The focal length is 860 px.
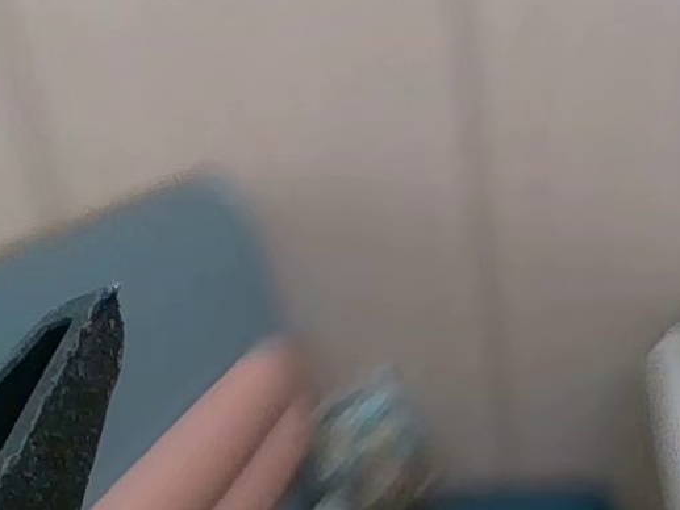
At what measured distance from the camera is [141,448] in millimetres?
997

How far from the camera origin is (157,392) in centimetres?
104.6

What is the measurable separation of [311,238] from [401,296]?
18.5 centimetres

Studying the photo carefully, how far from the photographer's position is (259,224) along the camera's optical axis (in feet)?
4.954

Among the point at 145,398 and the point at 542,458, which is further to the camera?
the point at 542,458

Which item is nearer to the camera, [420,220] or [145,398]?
[145,398]

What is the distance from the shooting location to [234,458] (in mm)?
1160

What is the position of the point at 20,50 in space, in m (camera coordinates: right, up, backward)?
(-0.527, 0.331, -1.471)

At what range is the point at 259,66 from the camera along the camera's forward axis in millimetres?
1413

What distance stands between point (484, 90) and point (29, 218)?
0.813m

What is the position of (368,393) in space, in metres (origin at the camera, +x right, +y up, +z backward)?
(0.046, -0.247, -1.522)

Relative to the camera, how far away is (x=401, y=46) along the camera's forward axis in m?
1.367

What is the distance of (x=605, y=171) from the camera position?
1365 millimetres

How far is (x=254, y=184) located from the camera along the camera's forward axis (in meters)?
1.480

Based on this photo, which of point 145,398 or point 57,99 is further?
point 57,99

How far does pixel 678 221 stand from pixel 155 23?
882 mm

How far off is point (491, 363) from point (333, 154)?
1.480ft

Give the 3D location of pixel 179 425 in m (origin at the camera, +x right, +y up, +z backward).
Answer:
(-0.208, -0.217, -1.087)

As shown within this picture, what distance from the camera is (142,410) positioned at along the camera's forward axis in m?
1.008

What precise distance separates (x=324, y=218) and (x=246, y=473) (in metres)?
0.471

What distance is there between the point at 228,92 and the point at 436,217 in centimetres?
39.2
